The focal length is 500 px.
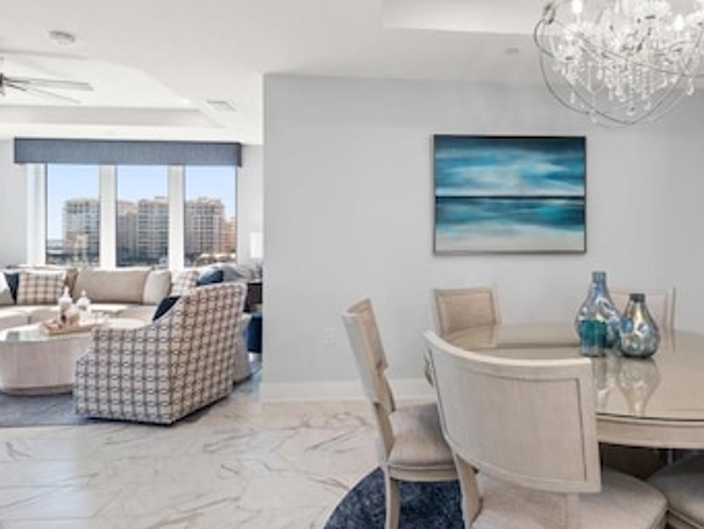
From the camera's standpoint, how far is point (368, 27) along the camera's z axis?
291cm

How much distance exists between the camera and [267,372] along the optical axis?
3.95m

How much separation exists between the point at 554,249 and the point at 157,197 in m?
5.36

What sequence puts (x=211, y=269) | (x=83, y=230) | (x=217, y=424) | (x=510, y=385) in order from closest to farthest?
(x=510, y=385), (x=217, y=424), (x=211, y=269), (x=83, y=230)

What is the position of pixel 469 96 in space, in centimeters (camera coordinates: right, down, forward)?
(96, -135, 379)

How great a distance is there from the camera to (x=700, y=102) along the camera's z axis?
3.59 m

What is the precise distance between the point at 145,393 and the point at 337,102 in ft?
7.91

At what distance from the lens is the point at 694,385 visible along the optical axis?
1.45m

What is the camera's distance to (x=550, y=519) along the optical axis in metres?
1.29

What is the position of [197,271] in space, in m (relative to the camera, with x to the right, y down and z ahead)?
(-1.71, 0.06, 6.25)

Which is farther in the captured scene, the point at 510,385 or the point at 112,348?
the point at 112,348

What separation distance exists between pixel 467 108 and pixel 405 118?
502 mm

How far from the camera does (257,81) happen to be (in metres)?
4.09

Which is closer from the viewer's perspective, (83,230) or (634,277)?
(634,277)

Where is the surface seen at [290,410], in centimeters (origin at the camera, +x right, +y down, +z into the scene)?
(-38, 102, 372)

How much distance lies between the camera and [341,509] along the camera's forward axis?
2331 millimetres

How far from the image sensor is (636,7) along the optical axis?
1.84 meters

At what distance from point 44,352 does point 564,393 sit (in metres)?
4.22

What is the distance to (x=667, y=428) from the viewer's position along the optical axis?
3.99 feet

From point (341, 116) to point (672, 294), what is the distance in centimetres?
263

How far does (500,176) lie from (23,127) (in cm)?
546

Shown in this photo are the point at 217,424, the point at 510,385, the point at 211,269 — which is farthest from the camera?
the point at 211,269
